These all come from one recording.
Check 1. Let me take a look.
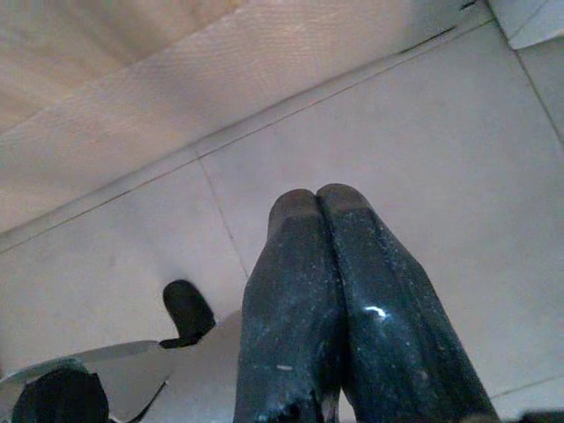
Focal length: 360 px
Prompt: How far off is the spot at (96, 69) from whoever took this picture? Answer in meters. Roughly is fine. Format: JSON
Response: {"estimate_m": 0.38}

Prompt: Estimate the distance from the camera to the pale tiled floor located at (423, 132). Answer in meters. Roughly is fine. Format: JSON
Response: {"estimate_m": 0.60}

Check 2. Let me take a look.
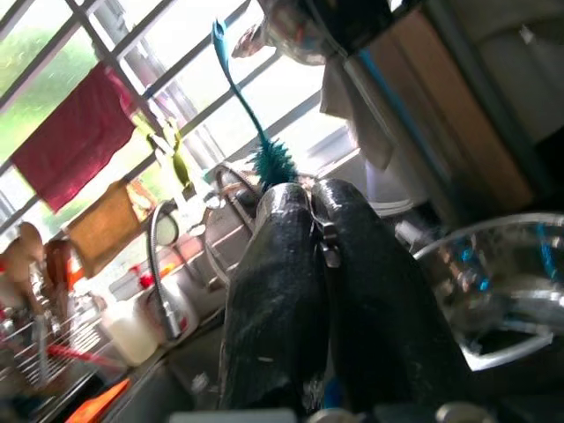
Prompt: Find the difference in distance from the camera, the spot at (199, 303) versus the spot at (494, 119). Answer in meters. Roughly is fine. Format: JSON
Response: {"estimate_m": 0.42}

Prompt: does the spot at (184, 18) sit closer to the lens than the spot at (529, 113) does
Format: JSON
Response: {"estimate": false}

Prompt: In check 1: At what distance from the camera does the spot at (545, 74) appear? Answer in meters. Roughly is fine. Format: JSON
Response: {"estimate_m": 0.58}

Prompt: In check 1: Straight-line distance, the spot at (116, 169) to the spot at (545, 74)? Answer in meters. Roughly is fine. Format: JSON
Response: {"estimate_m": 0.76}

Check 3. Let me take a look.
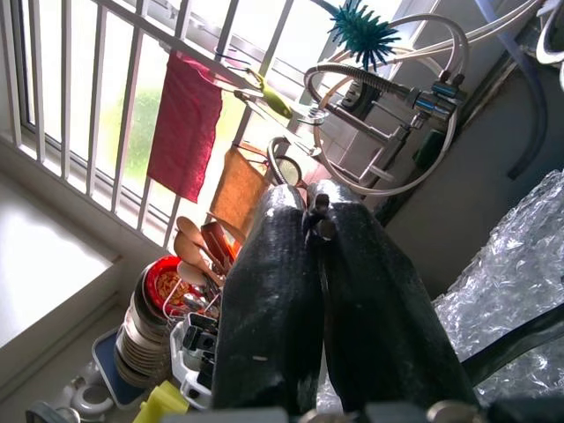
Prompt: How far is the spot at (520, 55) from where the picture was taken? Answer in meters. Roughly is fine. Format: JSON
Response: {"estimate_m": 0.46}

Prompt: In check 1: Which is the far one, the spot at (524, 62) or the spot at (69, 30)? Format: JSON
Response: {"estimate": "spot at (524, 62)"}

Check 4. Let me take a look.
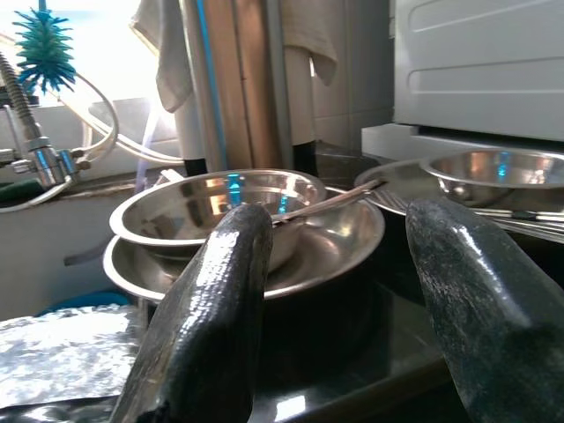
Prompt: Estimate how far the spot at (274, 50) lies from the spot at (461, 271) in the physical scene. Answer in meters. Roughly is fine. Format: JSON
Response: {"estimate_m": 0.38}

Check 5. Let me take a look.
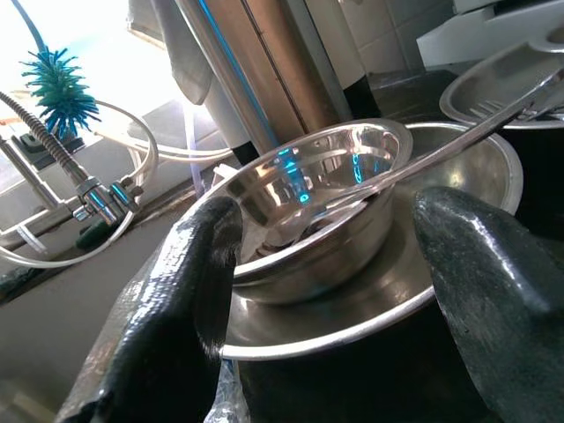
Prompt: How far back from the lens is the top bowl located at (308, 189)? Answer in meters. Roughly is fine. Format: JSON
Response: {"estimate_m": 0.23}

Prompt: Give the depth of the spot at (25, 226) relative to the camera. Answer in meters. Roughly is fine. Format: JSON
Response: {"estimate_m": 0.51}

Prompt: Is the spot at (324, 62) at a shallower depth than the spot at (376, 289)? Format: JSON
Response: {"estimate": false}

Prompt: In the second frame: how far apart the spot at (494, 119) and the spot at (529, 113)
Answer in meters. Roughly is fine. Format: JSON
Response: {"estimate_m": 0.04}

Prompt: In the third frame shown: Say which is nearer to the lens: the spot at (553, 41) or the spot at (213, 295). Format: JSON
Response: {"estimate": "spot at (553, 41)"}

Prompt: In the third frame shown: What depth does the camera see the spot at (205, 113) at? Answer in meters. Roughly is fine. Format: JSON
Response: {"estimate_m": 0.81}

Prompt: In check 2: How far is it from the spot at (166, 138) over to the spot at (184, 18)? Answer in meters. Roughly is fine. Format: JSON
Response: {"estimate_m": 0.24}

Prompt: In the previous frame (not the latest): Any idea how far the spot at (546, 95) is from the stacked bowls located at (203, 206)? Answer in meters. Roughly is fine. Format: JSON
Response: {"estimate_m": 0.35}

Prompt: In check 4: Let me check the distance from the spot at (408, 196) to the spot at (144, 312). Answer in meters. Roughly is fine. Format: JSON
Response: {"estimate_m": 0.25}

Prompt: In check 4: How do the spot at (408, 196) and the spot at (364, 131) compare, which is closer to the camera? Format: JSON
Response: {"estimate": "spot at (408, 196)"}

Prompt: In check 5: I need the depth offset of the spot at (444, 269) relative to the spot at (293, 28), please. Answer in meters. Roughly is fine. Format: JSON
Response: {"estimate_m": -0.25}

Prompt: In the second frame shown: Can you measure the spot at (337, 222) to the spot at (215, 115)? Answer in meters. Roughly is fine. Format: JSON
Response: {"estimate_m": 0.69}

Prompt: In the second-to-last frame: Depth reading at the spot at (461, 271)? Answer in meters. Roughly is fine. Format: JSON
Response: {"estimate_m": 0.07}

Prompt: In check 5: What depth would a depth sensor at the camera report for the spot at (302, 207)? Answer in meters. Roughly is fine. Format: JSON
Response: {"estimate_m": 0.23}

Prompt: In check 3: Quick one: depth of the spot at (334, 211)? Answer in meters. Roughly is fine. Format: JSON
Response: {"estimate_m": 0.07}

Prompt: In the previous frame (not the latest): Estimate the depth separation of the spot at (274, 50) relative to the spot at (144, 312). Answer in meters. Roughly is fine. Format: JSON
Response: {"estimate_m": 0.20}

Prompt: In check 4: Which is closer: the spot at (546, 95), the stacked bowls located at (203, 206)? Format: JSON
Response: {"estimate": "stacked bowls located at (203, 206)"}

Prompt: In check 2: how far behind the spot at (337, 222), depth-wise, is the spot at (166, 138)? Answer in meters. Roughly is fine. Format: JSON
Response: {"estimate_m": 0.63}

